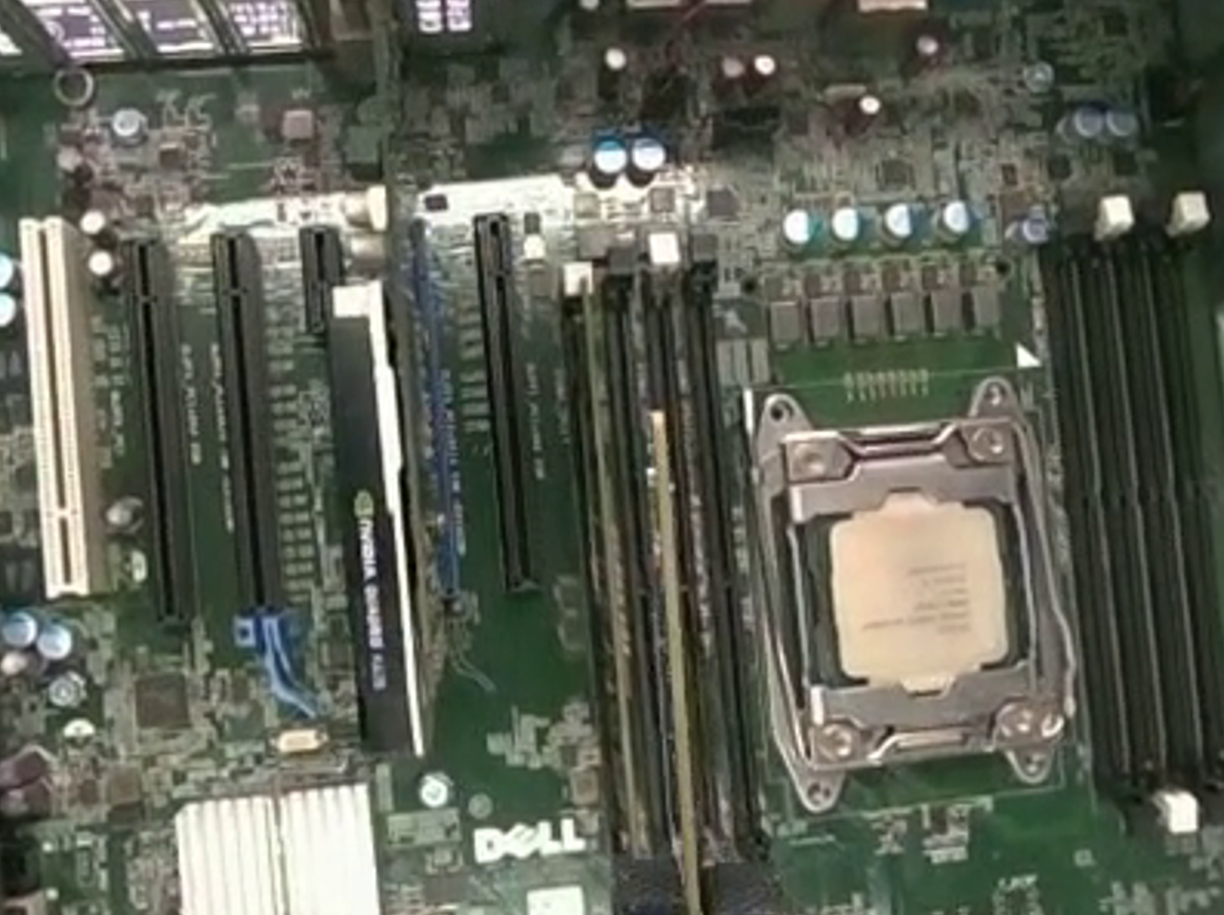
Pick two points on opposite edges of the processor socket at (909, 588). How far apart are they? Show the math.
Actual size ~ 7.5 cm
Opposite edges: (758, 604), (1053, 573)
Size in pixels = sqrt((1053 - 758)**2 + (604 - 573)**2) = 297 px
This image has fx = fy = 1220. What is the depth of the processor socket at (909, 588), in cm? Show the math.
Distance from the camera = focal length * actual size / size in pixels = 1220 * 7.5 / 297 = 30.8 cm
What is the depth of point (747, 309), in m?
0.305
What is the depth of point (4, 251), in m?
0.284
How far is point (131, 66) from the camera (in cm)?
28.9
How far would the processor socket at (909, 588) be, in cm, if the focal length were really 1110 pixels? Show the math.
Distance from the camera = focal length * actual size / size in pixels = 1110 * 7.5 / 297 = 28.0 cm
